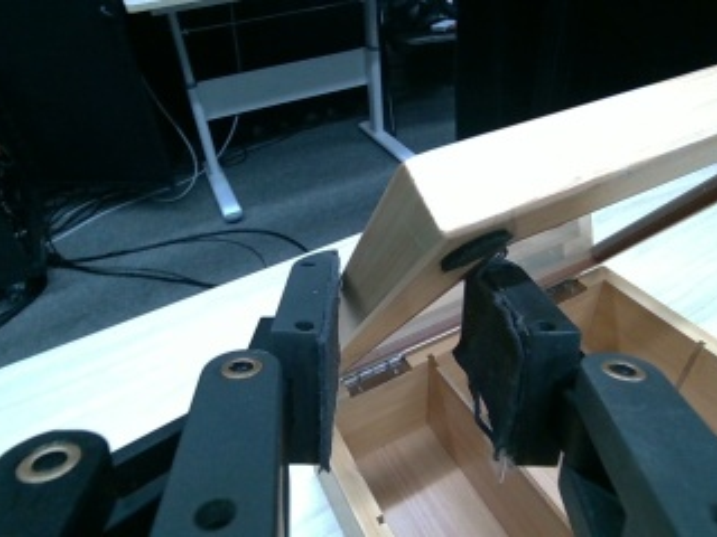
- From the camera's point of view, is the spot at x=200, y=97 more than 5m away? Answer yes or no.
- No.
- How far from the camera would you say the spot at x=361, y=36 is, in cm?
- 208.9cm.
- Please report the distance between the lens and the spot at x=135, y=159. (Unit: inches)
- 74.4in.
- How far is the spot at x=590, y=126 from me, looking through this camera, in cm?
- 8.1cm.
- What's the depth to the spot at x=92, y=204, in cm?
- 202.9cm.
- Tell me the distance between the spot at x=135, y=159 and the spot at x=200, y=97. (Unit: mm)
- 353mm.
